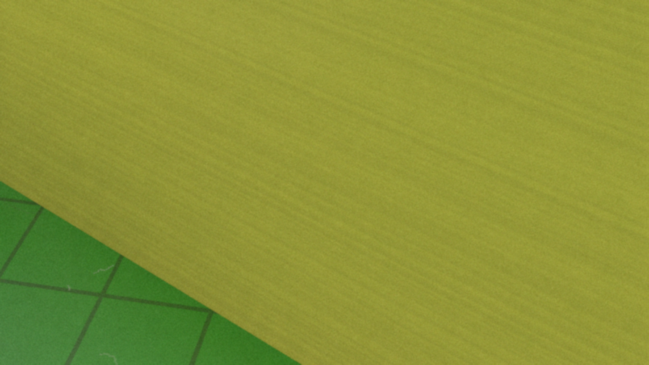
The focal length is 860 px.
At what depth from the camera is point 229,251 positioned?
0.366m

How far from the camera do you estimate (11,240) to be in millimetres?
442

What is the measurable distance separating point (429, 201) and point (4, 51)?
0.223 meters

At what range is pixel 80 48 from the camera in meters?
0.348

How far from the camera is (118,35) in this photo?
0.326 m

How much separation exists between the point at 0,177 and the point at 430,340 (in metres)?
0.277

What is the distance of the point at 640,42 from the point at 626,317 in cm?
8.8

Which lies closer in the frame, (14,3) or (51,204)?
(14,3)

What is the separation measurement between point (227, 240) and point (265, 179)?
2.05 inches

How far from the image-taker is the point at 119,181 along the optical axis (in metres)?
0.392

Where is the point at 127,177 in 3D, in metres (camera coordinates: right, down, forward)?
(-0.088, -0.002, 0.385)

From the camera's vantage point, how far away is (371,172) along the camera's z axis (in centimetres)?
28.1

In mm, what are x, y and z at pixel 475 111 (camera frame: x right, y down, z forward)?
(42, -20, 240)

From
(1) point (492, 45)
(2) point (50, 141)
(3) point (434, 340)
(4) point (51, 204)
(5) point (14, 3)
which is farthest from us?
(4) point (51, 204)

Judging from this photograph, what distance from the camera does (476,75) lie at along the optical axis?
233 millimetres

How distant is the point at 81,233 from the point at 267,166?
0.171 metres

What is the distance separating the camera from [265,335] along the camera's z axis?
38.9 cm

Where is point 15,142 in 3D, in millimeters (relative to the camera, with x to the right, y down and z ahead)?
(-157, -20, 437)

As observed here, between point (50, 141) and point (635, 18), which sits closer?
point (635, 18)

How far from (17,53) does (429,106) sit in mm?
217

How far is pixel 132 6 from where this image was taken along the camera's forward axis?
1.019ft

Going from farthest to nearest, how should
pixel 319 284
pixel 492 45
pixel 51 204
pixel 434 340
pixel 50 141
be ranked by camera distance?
1. pixel 51 204
2. pixel 50 141
3. pixel 319 284
4. pixel 434 340
5. pixel 492 45

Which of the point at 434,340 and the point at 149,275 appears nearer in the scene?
the point at 434,340
